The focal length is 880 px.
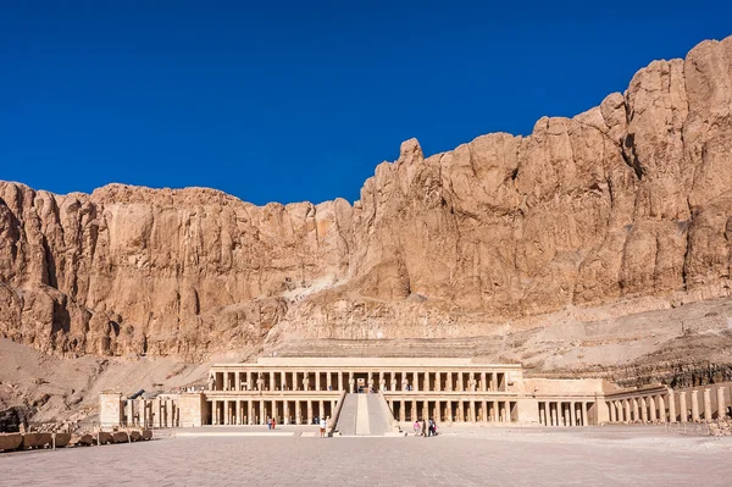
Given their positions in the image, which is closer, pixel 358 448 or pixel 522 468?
pixel 522 468

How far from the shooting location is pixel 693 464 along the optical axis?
88.4 feet

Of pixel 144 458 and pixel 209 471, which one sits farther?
pixel 144 458

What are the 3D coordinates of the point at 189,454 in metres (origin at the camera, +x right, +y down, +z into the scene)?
(-7.31, 8.75, 36.53)

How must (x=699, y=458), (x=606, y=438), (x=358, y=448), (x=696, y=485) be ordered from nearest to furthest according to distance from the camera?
(x=696, y=485) < (x=699, y=458) < (x=358, y=448) < (x=606, y=438)

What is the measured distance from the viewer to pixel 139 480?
23.8 m

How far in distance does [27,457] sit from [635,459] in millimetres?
22983

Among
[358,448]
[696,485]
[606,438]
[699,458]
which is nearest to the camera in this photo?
[696,485]

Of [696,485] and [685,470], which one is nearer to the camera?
[696,485]

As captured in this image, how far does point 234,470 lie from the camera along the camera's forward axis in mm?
27141

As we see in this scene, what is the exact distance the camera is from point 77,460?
106 ft

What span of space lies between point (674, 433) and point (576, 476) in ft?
106

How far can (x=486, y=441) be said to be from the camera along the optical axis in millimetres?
48219

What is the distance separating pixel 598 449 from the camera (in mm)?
36375

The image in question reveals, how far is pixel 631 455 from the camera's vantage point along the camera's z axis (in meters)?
31.6

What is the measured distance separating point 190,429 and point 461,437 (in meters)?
29.3

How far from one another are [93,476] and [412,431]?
1792 inches

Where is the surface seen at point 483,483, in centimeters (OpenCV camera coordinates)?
(290, 592, 2172)

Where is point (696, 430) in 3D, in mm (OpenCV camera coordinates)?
(19993, 11309, 53375)

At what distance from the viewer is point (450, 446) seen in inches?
1676

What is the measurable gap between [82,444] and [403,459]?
824 inches

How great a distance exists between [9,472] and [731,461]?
72.6ft

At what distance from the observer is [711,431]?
1810 inches
